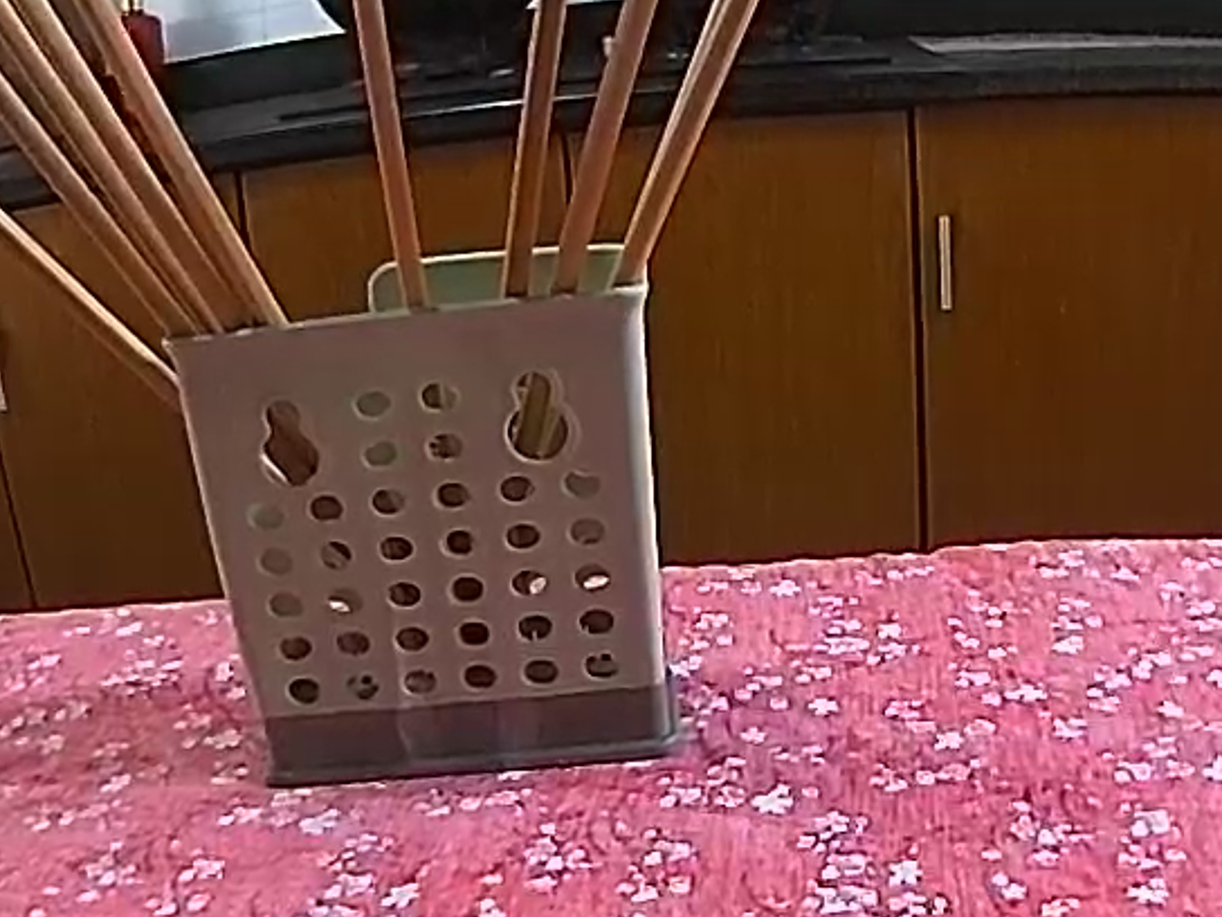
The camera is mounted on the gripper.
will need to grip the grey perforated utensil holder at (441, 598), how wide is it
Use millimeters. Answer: Close to 130 millimeters.
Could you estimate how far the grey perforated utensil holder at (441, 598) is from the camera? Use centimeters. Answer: Depth: 39.8 centimeters.
